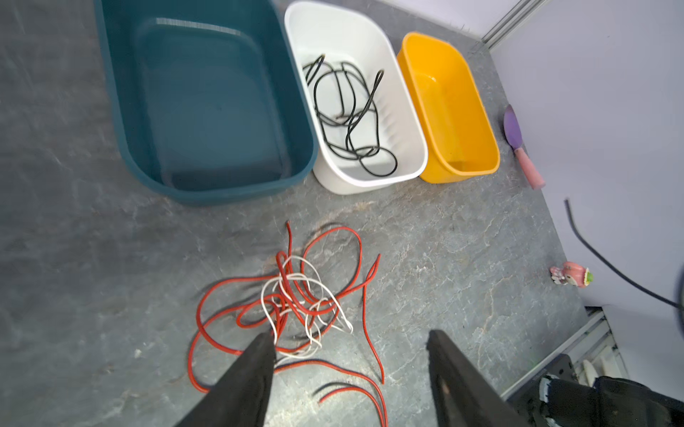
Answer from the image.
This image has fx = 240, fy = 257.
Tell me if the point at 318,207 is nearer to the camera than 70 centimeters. Yes
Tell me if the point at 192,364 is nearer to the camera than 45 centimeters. Yes
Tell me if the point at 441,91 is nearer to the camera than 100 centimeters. Yes
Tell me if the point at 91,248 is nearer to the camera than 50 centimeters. Yes
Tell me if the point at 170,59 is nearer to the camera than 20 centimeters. No
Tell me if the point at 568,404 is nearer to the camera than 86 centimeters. Yes
